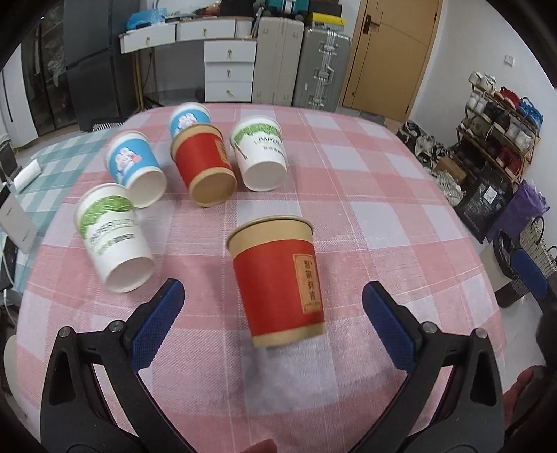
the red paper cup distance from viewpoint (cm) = 13.3
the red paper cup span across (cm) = 5.7
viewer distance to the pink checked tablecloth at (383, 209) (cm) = 28.0
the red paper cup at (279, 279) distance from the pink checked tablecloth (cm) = 22.0
